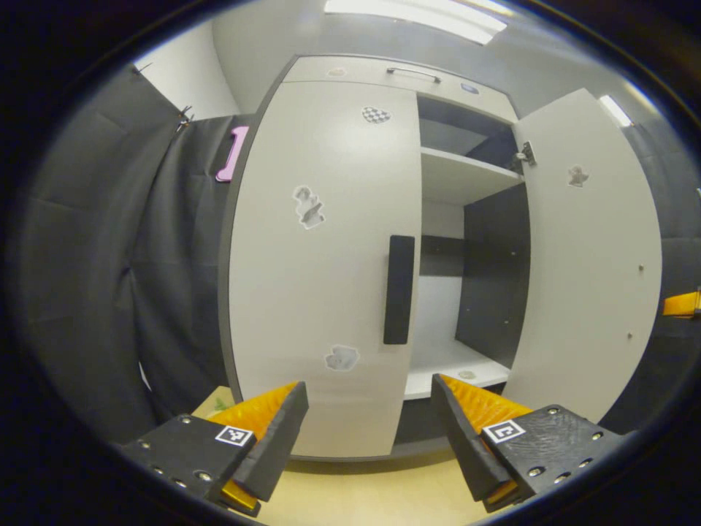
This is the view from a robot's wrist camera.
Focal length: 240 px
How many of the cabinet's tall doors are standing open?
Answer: One
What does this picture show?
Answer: A wide-angle view past two black and orange gripper fingers shows a pale cabinet with its right door open and its left door closed, in front of dark cloth.
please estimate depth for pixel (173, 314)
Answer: Roughly 66.4 cm.
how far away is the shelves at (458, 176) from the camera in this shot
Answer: Roughly 40.3 cm.
